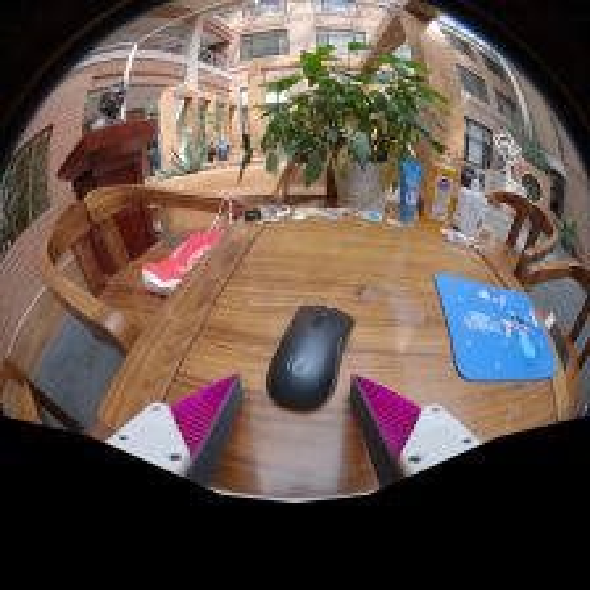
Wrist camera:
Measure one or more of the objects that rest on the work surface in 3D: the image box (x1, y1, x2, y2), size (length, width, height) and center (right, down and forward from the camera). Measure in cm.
- black computer mouse: [266, 306, 353, 411]; [10.3, 5.7, 3.3]; [1.5, 5.6, 20.9] cm

